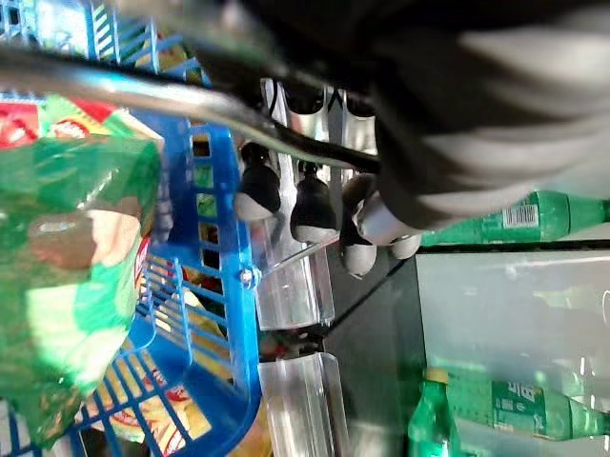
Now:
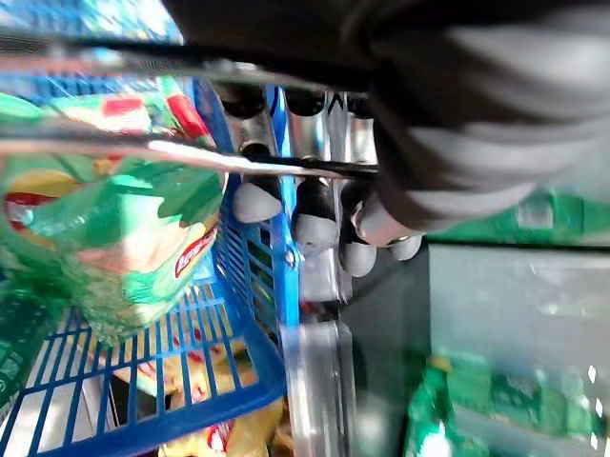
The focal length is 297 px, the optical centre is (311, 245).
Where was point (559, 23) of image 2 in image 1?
on the gripper
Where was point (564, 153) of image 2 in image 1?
on the gripper
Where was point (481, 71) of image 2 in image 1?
on the gripper
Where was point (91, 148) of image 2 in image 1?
moved
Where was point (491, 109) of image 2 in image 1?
on the gripper
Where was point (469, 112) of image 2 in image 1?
on the gripper
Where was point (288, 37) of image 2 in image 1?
on the gripper
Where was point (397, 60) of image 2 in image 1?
on the gripper
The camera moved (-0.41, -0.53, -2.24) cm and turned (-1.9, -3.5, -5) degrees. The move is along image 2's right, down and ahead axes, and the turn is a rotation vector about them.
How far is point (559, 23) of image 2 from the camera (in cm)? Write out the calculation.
Same point in image 1: it moves with the camera, so can't triangulate
Depth by eye ≈ 3.8 cm
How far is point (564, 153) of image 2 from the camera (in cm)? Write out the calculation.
Same point in image 1: it moves with the camera, so can't triangulate
Depth by eye ≈ 5.4 cm
